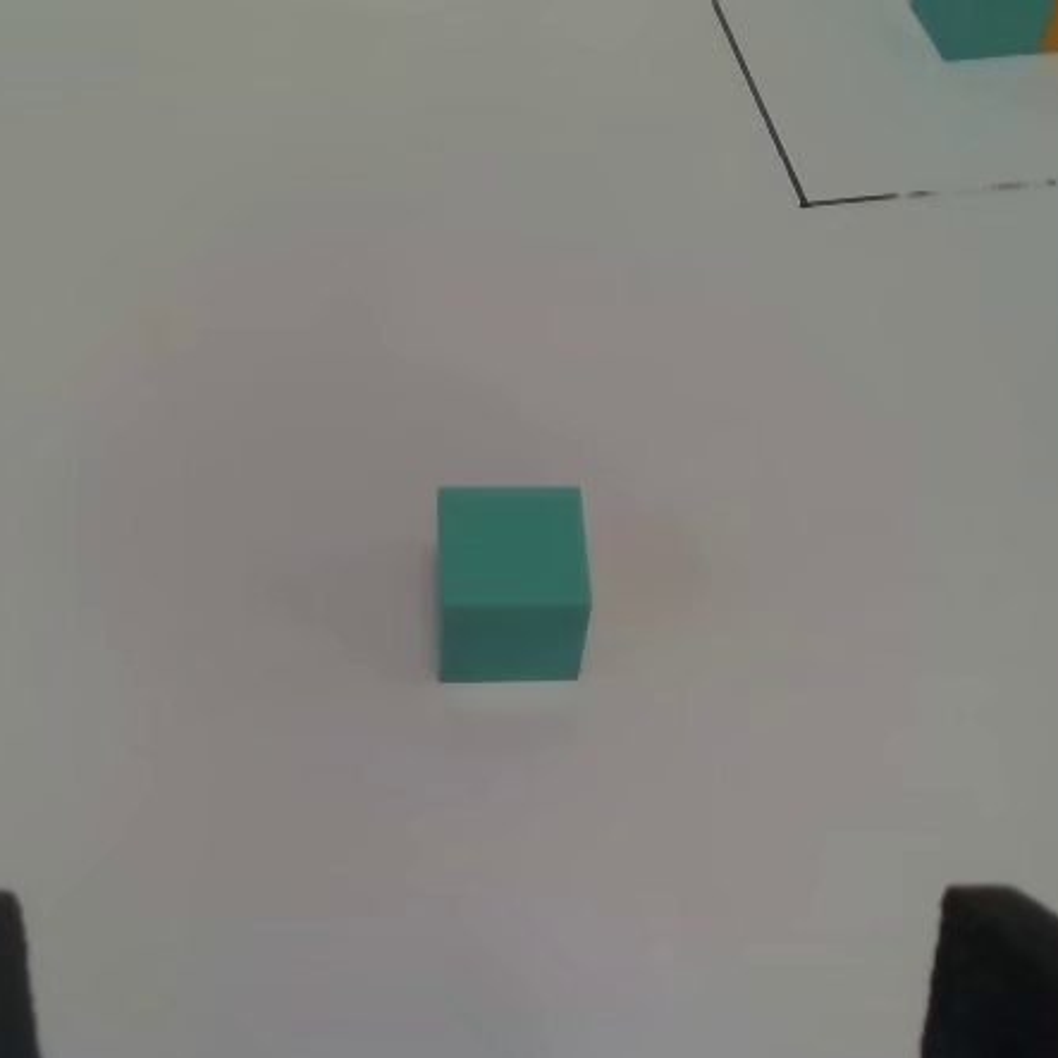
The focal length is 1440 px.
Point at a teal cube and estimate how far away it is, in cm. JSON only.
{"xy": [517, 591], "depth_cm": 35.7}
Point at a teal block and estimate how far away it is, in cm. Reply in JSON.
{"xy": [961, 41], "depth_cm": 55.0}
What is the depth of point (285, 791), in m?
0.370
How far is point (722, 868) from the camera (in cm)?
35.9
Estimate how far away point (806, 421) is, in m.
0.447
